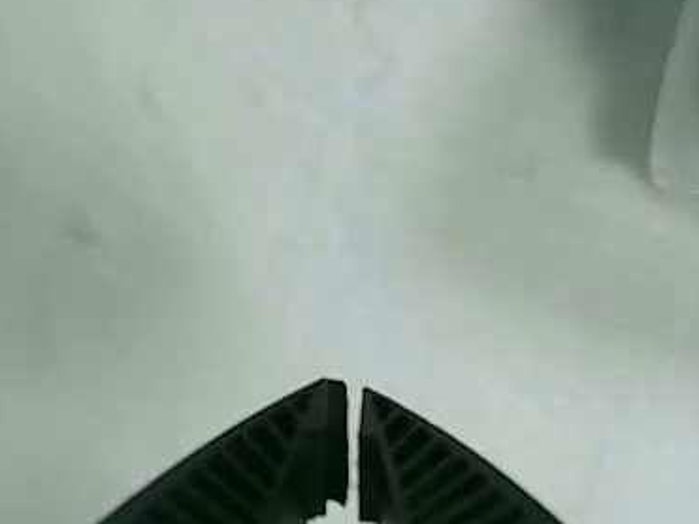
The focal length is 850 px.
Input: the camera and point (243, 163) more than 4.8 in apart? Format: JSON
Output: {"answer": true}
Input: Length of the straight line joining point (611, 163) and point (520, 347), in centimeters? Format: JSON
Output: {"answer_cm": 5.1}
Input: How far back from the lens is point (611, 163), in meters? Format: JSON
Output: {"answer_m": 0.203}
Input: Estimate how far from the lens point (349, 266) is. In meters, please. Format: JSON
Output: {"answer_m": 0.187}
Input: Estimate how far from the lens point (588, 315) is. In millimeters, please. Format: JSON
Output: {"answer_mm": 196}
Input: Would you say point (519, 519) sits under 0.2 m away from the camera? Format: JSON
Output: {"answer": true}
